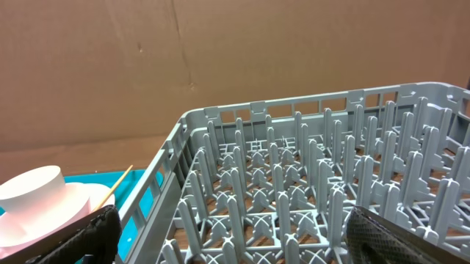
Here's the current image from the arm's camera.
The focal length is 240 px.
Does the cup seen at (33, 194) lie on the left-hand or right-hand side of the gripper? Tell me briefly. Relative to the end effector, the cup seen at (33, 194) falls on the left.
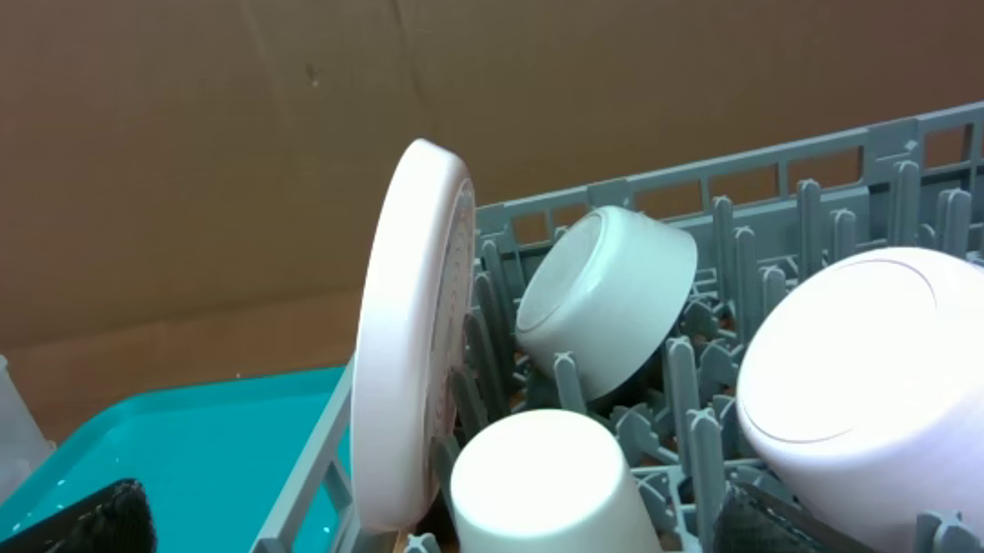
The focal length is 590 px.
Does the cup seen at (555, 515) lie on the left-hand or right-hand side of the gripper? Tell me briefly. Relative to the end effector, the cup seen at (555, 515) falls on the right.
